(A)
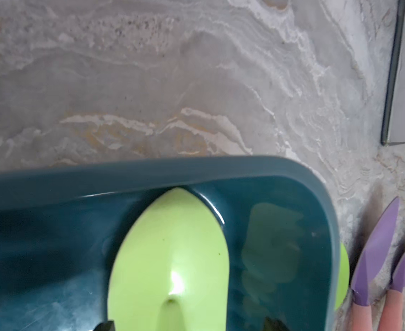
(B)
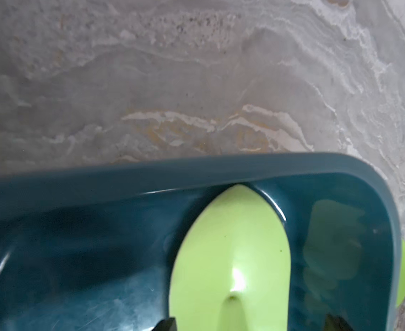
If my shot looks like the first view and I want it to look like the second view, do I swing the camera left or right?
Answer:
left
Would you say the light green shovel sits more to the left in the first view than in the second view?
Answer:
yes
